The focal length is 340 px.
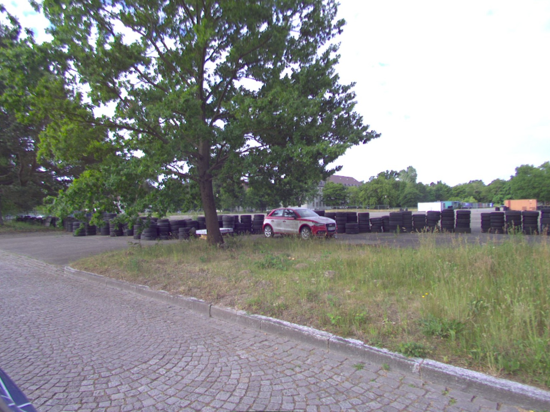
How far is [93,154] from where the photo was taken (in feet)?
38.4

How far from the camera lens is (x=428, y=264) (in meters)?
6.08

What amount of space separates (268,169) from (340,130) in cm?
249

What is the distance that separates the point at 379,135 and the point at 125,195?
31.0 feet

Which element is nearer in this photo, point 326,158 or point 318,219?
point 326,158

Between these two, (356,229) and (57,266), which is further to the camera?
(356,229)

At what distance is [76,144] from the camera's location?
31.2 feet

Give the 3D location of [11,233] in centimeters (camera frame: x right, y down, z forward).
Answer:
(-2006, 201, 2570)

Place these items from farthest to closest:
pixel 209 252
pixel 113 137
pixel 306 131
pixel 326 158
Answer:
pixel 113 137 > pixel 209 252 > pixel 306 131 > pixel 326 158

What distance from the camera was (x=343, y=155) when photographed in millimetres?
7906

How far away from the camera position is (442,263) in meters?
5.79

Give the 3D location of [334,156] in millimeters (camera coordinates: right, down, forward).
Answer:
(1344, -1102, 7819)

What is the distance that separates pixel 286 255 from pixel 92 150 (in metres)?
7.85

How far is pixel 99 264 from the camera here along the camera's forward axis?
8.77 metres

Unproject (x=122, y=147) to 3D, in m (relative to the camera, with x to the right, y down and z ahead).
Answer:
(-5.50, -2.07, 12.24)

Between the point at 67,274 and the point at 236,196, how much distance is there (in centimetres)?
815

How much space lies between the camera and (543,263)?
4779 mm

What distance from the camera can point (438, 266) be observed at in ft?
18.2

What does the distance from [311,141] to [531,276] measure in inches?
214

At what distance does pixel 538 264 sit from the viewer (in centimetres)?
511

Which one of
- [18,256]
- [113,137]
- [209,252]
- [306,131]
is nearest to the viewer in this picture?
[306,131]

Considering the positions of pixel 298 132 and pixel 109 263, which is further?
pixel 109 263

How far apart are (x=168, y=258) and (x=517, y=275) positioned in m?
7.47
